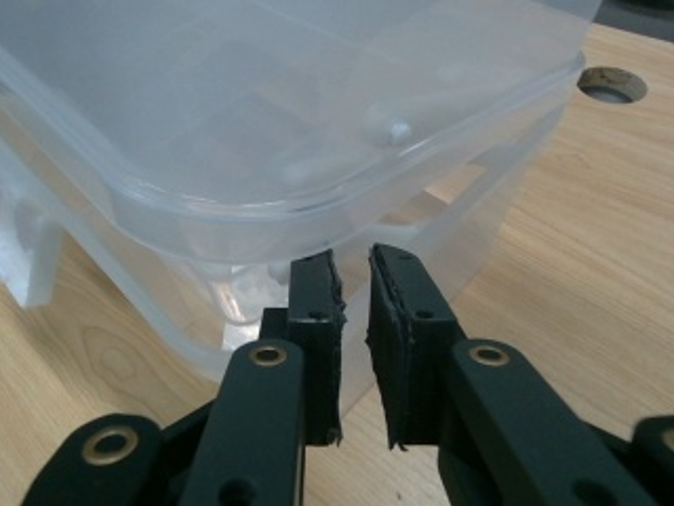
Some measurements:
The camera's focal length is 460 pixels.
The spot at pixel column 279, row 378 has a depth from the camera of 6 centimeters.
In this image, the depth of the spot at pixel column 144, row 348 is roughly 24 centimeters.
The depth of the spot at pixel column 529, row 281 is 25 centimeters.
The camera's distance to the spot at pixel column 485, row 254 comes out to 26 centimeters.
Along the camera's viewing axis, the spot at pixel column 668, row 104 is 34 centimeters out.
The 3D distance between the spot at pixel column 668, row 104 and the spot at pixel column 485, row 254 comes to 21 centimeters.
Measured from the camera, the spot at pixel column 584, row 133 is 33 centimeters away.
Seen from the camera, the spot at pixel column 293, row 384 lies at a depth of 6 centimeters.
